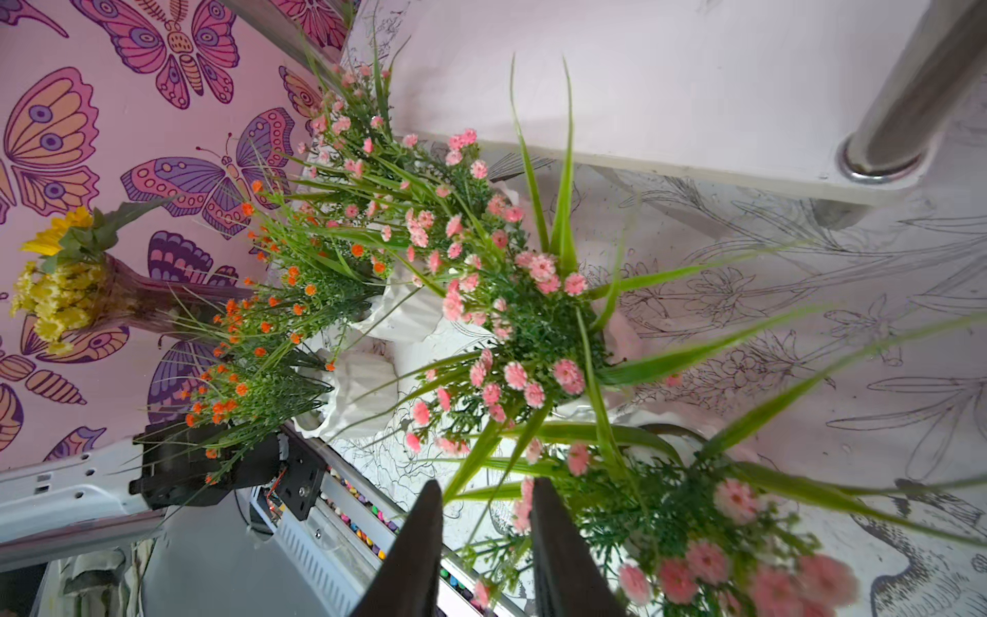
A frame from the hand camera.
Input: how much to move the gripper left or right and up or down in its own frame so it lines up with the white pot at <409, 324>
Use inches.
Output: left 3.2 inches, down 3.7 inches
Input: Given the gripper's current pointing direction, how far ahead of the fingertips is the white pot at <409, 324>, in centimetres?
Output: 25.1 centimetres
